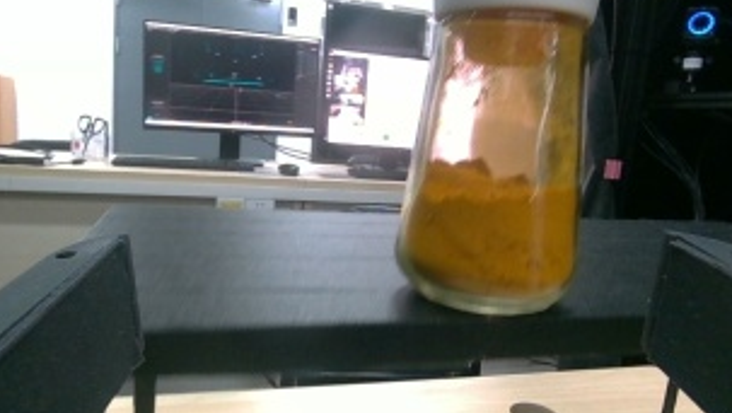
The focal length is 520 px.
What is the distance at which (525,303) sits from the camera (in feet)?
0.597

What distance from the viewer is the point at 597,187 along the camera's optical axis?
153.0cm

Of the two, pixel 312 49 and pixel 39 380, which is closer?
pixel 39 380

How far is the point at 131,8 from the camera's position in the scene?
3.556 m

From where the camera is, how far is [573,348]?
0.617 ft

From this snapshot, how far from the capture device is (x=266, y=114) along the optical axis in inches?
73.25

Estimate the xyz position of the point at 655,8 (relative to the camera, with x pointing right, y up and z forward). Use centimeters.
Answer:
(76.6, 52.5, 143.5)

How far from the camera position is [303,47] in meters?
1.865

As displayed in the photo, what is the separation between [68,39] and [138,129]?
78.7cm

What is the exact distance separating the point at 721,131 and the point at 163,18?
3.403m

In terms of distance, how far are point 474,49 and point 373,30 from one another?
3.959 metres

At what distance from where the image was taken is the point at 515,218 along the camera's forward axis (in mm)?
180

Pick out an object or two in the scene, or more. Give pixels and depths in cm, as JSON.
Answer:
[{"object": "jar", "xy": [496, 204], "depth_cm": 18.0}]

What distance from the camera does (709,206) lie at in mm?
1493

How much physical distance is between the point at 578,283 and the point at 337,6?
3.927 meters

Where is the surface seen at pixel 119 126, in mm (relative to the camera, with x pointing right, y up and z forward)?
(-1767, 572, 3663)

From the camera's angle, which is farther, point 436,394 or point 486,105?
point 436,394

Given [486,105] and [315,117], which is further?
[315,117]
